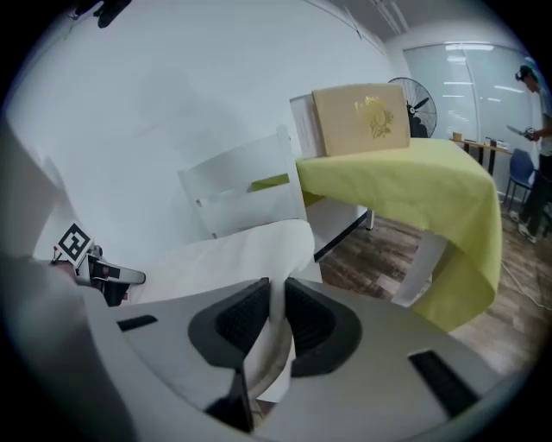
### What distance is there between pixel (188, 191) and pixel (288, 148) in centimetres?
A straight line from pixel (188, 191) to pixel (288, 148) would be 34.5 centimetres long.

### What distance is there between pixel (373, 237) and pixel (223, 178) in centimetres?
A straight line from pixel (373, 237) to pixel (223, 178) would be 123.7 centimetres long.

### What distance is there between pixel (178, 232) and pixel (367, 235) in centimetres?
A straight line from pixel (178, 232) to pixel (367, 235) would be 138.1 centimetres long.

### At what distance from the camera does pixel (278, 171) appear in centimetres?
The photo places pixel (278, 171) at a depth of 33.6 centimetres.

